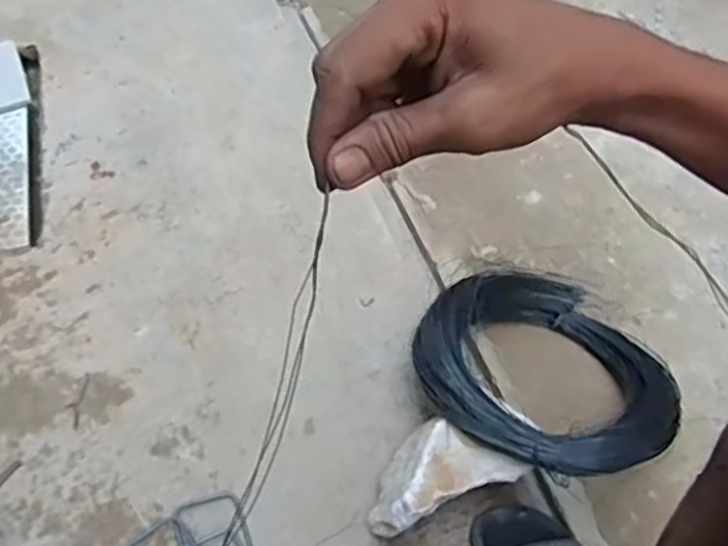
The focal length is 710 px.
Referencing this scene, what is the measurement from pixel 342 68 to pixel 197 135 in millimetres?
964

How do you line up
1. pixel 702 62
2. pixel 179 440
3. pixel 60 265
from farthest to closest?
pixel 60 265 > pixel 179 440 > pixel 702 62

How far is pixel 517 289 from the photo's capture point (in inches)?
35.05

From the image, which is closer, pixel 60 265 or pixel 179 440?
pixel 179 440

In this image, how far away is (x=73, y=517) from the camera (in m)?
0.775

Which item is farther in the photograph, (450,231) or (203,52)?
(203,52)

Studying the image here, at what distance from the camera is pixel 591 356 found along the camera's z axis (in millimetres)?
906

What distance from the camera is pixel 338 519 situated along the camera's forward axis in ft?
2.522

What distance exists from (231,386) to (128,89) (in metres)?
0.643

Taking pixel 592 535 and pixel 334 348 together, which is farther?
pixel 334 348

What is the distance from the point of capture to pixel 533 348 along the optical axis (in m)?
0.921

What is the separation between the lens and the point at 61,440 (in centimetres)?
84.0

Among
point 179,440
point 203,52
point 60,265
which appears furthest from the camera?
point 203,52

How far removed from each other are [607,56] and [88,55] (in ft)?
4.110

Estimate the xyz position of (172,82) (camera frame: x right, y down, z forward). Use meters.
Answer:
(-0.331, -0.322, 1.287)

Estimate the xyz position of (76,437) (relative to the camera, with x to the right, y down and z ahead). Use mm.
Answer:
(-347, 202, 844)

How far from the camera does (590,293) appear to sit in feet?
3.135

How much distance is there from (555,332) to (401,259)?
243mm

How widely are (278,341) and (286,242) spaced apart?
0.176 meters

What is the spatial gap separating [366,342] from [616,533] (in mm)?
383

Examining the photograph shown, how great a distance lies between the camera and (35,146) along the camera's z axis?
3.913 feet

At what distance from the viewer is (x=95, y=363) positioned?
2.992 ft

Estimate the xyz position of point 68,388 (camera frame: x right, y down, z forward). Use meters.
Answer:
(-0.371, 0.149, 0.887)
